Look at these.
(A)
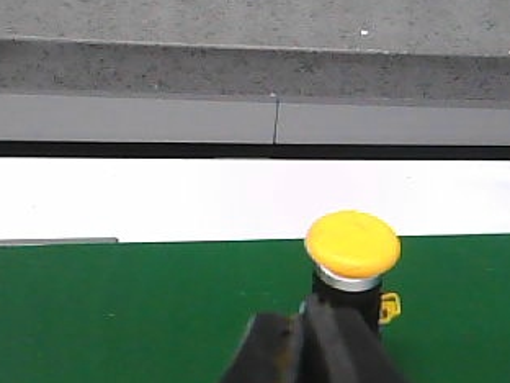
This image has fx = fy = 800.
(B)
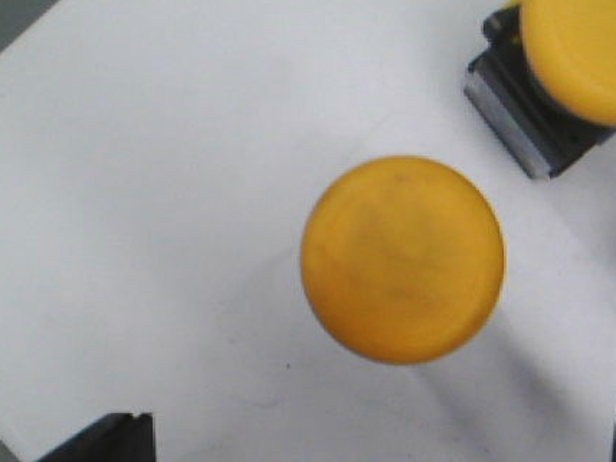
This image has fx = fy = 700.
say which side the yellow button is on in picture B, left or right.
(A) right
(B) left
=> A
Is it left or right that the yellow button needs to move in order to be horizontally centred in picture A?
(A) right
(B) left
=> B
